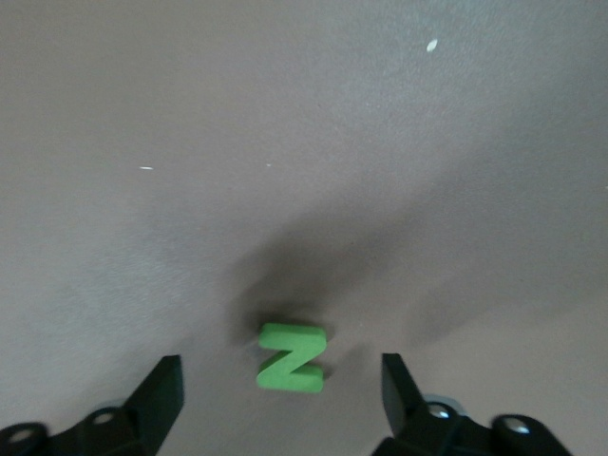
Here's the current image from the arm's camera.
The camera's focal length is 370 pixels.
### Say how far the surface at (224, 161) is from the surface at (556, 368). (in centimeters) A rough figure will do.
18 centimeters

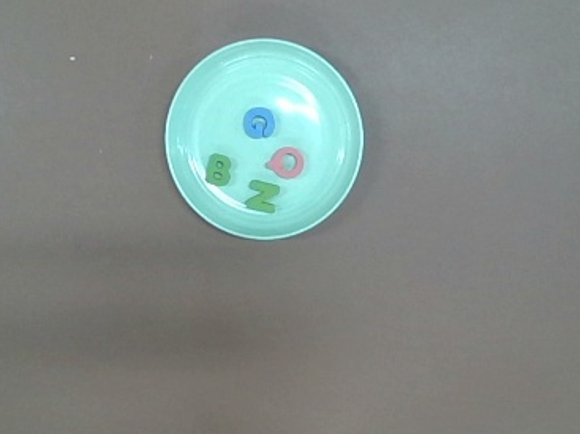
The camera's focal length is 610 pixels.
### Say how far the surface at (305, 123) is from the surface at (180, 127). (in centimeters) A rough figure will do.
13 centimeters

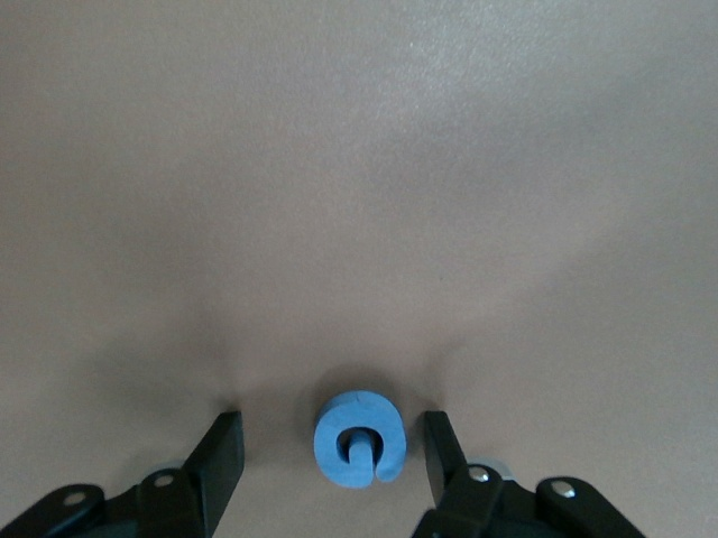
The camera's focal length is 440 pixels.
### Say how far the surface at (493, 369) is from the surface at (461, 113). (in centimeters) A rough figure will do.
9 centimeters

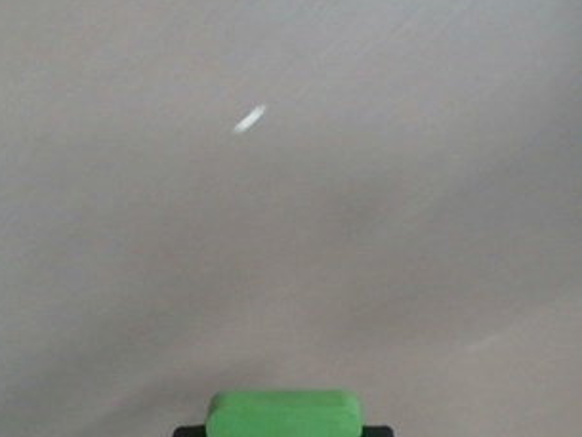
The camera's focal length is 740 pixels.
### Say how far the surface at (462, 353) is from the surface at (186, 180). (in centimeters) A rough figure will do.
10 centimeters

